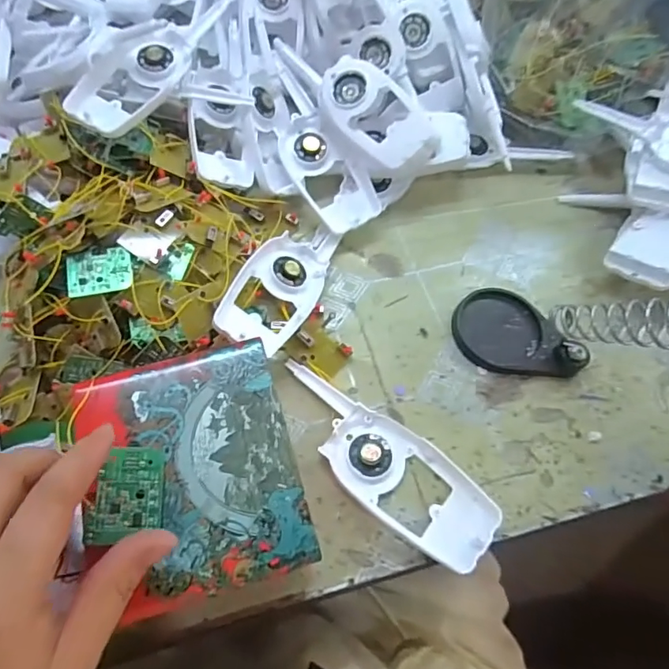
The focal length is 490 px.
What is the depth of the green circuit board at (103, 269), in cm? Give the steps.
Opposite edges: (66, 278), (133, 266)
Real size ≈ 4.7 cm
Size in pixels = √((133 − 66)² + (278 − 266)²) = 68 px
Distance = focal length × real size / size in pixels = 490 × 4.7 / 68 = 33.9 cm
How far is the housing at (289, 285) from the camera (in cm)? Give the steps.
Opposite edges: (319, 227), (242, 341)
Real size ≈ 10.5 cm
Size in pixels = √((319 − 242)² + (341 − 227)²) = 138 px
Distance = focal length × real size / size in pixels = 490 × 10.5 / 138 = 37.3 cm
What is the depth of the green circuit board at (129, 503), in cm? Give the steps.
Opposite edges: (115, 447), (115, 543)
Real size ≈ 4.6 cm
Size in pixels = 543 − 447 = 96 px
Distance = focal length × real size / size in pixels = 490 × 4.6 / 96 = 23.5 cm
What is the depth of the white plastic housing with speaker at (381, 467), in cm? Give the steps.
Opposite edges: (286, 366), (496, 531)
Real size ≈ 17.8 cm
Size in pixels = √((496 − 286)² + (531 − 366)²) = 267 px
Distance = focal length × real size / size in pixels = 490 × 17.8 / 267 = 32.7 cm
